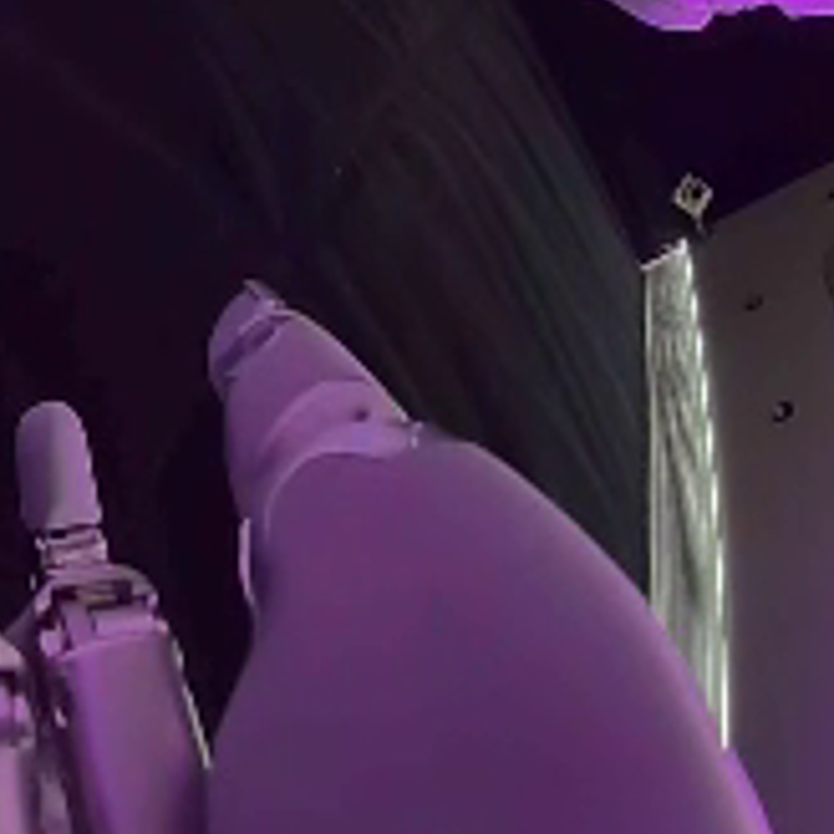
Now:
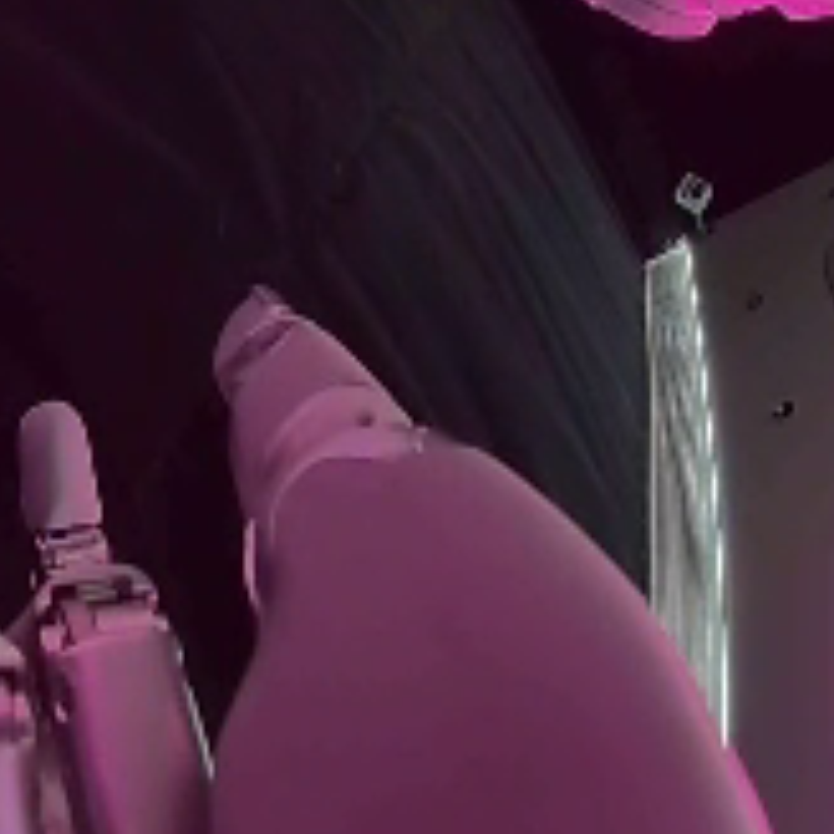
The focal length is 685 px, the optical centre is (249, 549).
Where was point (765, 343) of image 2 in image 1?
[764, 346]
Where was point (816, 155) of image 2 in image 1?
[815, 158]
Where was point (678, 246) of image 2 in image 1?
[678, 249]
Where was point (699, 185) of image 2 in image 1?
[698, 187]
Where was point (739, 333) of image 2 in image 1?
[738, 335]
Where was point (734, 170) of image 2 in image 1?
[734, 172]
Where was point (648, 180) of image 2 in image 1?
[647, 185]
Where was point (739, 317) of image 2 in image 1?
[738, 319]
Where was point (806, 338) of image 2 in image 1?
[805, 341]
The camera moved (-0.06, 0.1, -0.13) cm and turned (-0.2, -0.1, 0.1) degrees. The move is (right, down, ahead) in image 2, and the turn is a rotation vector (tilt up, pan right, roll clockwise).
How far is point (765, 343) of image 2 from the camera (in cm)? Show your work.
In image 1: (764, 346)
Lens distortion: too large to triangulate
Estimated depth ≈ 200.6 cm
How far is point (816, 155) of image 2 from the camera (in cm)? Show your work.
In image 1: (815, 158)
Lens distortion: too large to triangulate
Estimated depth ≈ 211.0 cm
